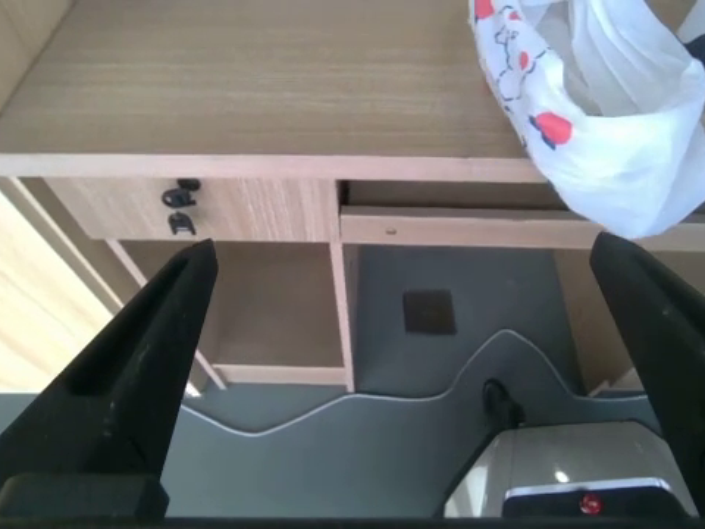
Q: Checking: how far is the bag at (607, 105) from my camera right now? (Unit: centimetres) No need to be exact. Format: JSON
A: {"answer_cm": 46}
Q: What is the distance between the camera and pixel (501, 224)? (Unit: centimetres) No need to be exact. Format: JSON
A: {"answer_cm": 52}
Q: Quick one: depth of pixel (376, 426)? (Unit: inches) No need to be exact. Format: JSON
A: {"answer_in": 39}
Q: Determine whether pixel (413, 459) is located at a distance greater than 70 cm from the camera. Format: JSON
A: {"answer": true}
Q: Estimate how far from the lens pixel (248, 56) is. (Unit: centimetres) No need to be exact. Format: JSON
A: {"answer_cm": 51}
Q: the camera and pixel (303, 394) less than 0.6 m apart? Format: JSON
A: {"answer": false}
